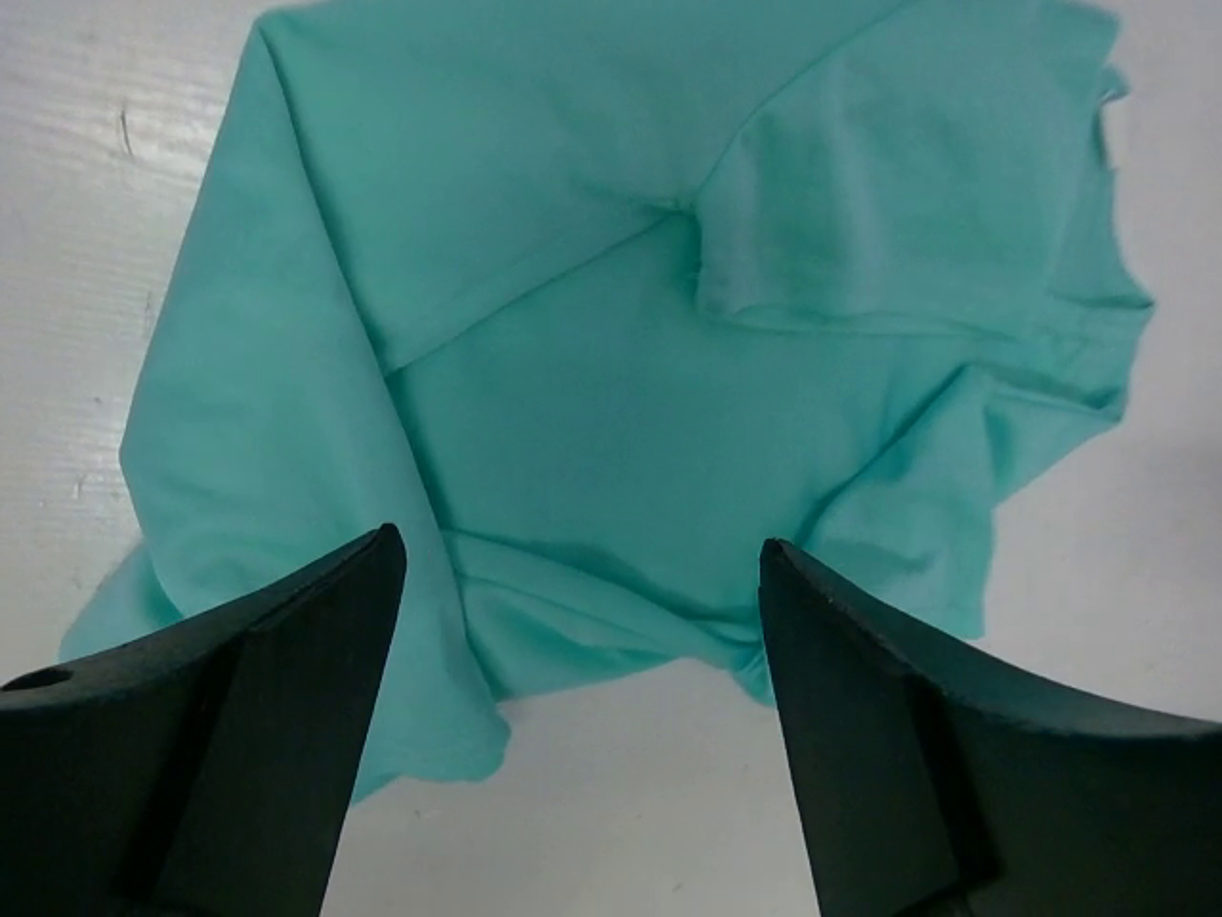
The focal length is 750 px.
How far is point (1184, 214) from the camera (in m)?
0.333
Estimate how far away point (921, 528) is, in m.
0.324
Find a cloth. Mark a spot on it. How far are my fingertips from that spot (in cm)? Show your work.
Where the fingertips would meet: at (578, 552), depth ~ 14.9 cm
Cloth: at (604, 295), depth ~ 27.9 cm
Ahead = object depth - fingertip depth = 27.9 - 14.9 = 13.0 cm
Right of the fingertips ~ 0.4 cm
Down from the fingertips ~ -8.0 cm
Straight-line distance = sqrt(ahead**2 + right**2 + down**2) = sqrt(13.0**2 + 0.4**2 + (-8.0)**2) = 15.3 cm
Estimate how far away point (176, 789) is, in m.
0.074
